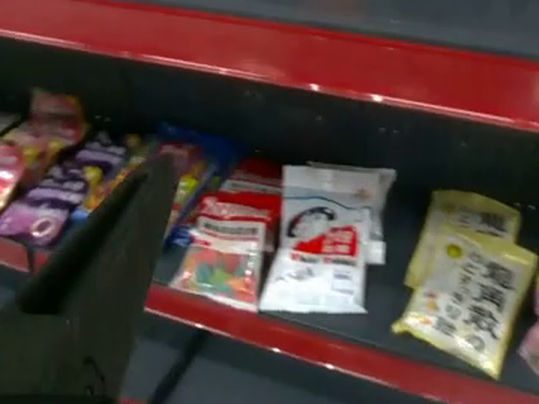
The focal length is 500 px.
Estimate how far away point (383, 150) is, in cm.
75.6
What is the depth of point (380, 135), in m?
0.740
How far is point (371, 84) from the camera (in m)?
0.308
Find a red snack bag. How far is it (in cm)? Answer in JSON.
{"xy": [218, 275], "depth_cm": 64.9}
